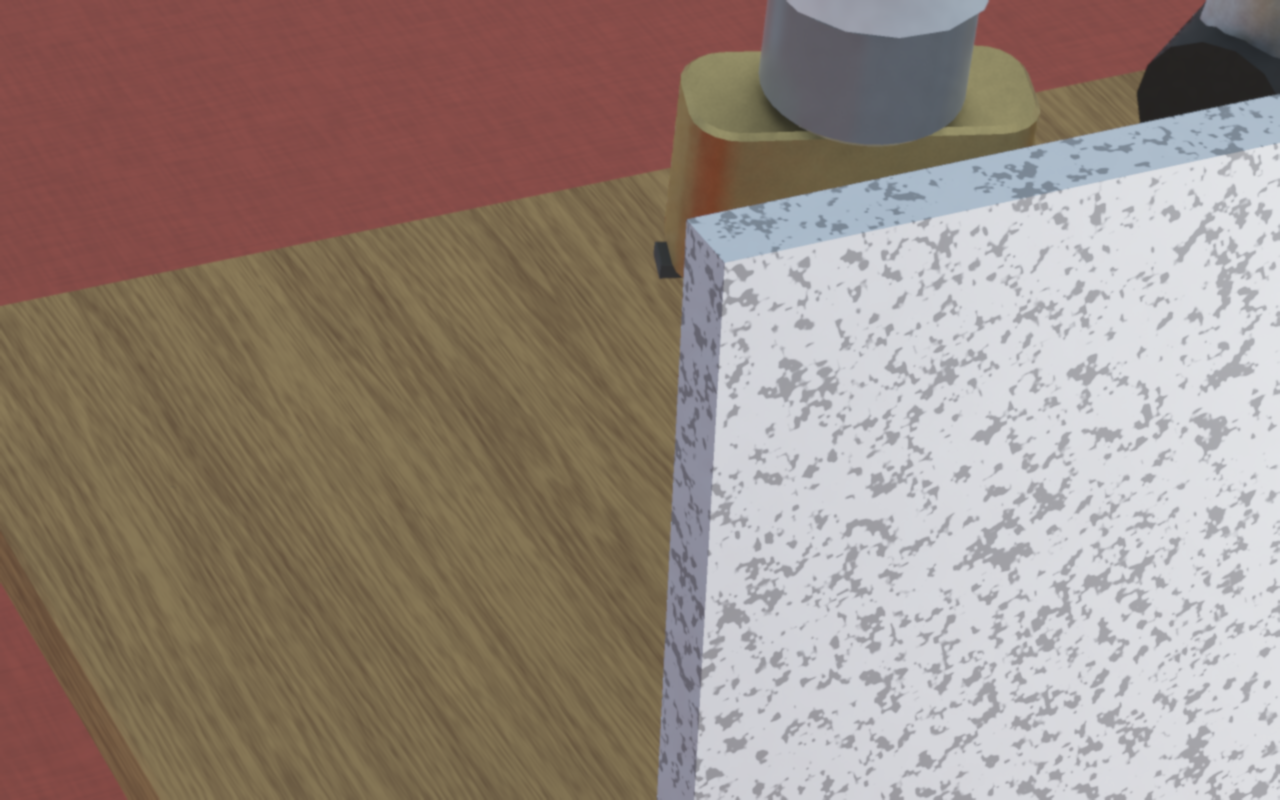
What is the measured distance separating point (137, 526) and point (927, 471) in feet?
2.287

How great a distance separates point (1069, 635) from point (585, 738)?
519 mm

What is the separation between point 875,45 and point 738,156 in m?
0.059

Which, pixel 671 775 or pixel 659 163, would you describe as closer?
pixel 671 775

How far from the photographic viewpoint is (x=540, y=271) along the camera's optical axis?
1.913m

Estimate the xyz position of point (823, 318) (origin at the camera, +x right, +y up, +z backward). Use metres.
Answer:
(0.042, 0.019, -1.065)

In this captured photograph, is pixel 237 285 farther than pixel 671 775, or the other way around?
pixel 237 285

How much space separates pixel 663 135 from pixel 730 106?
191.4 cm

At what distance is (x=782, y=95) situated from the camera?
139.8 cm

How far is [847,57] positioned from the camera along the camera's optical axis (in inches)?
54.09

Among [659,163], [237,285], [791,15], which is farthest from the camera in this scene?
[659,163]

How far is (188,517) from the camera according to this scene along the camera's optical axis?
1.758m

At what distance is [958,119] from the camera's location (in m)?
1.411

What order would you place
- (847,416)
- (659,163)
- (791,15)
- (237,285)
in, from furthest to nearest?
(659,163) > (237,285) > (791,15) > (847,416)

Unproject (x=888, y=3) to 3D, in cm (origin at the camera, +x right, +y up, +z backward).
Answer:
(7.2, 11.5, -135.5)

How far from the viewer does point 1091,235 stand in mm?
1087

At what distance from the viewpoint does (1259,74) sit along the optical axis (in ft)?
5.476

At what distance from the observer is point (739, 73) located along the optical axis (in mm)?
1420

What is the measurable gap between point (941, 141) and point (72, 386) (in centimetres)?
53.0

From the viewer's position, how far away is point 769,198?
4.637 ft

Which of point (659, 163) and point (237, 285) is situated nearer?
point (237, 285)

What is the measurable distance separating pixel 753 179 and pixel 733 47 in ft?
6.664

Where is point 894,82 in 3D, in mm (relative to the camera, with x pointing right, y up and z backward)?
(75, 94, -1379)
